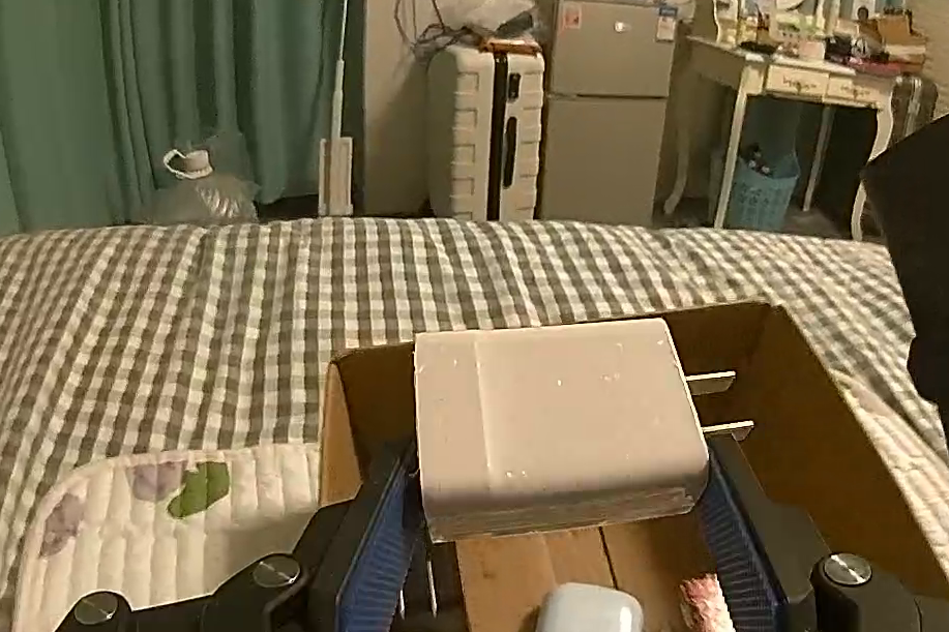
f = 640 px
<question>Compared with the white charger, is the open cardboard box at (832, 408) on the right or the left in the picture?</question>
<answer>right</answer>
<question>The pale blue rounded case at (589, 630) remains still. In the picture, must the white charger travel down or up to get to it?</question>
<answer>down</answer>
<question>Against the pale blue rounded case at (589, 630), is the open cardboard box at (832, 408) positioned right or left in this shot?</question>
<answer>right</answer>
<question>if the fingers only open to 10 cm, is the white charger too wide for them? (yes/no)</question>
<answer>no</answer>
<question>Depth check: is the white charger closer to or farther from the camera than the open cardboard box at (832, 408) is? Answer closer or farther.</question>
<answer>closer</answer>
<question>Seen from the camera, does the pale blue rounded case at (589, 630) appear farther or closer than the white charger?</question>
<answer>farther</answer>
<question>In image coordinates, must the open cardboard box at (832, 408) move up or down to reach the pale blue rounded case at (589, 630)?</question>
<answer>down</answer>
